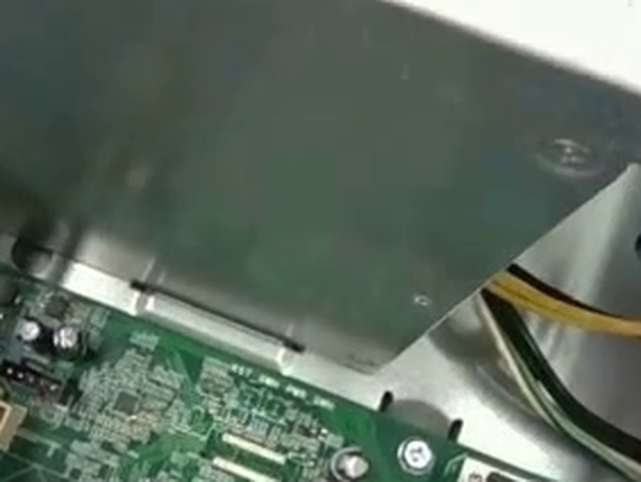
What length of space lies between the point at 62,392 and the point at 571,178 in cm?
14.2

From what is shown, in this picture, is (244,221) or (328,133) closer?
(328,133)

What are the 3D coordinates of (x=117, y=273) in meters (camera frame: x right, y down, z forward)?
(-0.048, 0.008, 0.211)

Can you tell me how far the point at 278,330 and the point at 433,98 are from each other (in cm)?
12.7

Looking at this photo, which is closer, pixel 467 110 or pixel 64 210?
pixel 467 110

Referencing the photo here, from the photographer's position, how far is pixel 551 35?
0.239 feet

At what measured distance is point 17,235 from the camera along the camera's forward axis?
8.41 inches

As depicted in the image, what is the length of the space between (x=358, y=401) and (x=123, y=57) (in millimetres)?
133

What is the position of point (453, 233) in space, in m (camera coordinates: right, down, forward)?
(0.016, -0.001, 0.113)

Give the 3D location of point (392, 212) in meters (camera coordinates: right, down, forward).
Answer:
(0.009, -0.003, 0.114)

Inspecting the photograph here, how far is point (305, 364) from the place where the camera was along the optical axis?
0.214 meters

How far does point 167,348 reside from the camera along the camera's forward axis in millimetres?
204

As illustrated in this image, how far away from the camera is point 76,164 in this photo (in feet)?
0.470

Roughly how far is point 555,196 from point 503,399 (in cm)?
13.3

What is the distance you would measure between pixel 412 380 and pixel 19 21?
0.143m

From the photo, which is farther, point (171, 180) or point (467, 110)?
point (171, 180)

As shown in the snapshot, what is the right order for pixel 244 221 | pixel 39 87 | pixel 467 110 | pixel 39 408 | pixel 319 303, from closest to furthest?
pixel 467 110 → pixel 39 87 → pixel 244 221 → pixel 319 303 → pixel 39 408

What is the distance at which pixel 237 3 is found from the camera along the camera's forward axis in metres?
0.081

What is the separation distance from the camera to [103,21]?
93 millimetres

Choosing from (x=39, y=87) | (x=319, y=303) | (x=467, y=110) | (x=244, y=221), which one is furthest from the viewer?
(x=319, y=303)

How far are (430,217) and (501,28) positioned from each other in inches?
1.59

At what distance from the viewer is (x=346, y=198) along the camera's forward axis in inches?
4.54

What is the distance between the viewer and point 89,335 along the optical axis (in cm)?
20.3
